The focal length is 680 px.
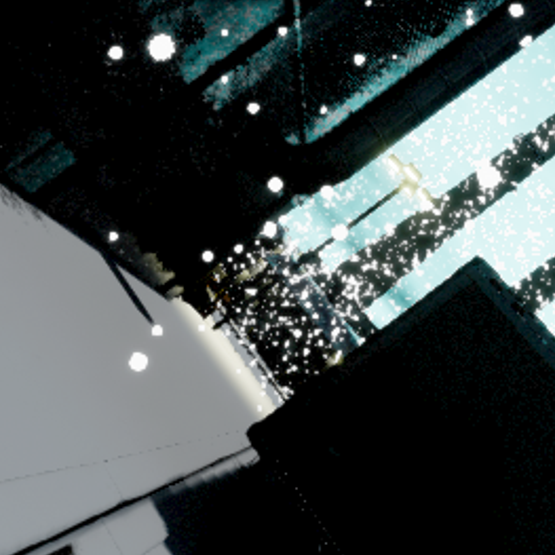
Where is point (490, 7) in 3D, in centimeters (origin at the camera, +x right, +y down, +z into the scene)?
(506, -655, 1617)

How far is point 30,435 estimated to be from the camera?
4413 millimetres

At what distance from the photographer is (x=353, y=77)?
14.3 metres

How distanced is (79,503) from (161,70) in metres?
6.68

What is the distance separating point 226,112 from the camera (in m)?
11.8

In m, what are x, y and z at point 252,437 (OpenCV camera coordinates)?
(-0.27, 1.50, 6.59)

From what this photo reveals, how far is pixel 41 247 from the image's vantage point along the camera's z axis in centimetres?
830

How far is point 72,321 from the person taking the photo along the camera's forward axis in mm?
7363

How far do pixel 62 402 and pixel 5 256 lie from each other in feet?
6.42

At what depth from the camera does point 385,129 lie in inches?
503

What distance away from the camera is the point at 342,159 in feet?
41.7

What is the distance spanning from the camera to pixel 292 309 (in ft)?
218

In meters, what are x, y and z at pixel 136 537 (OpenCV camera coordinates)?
(-1.17, 2.07, 5.58)

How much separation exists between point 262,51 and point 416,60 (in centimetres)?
678

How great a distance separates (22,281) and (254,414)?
13338 mm

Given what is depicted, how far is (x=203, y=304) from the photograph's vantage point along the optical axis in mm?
25770
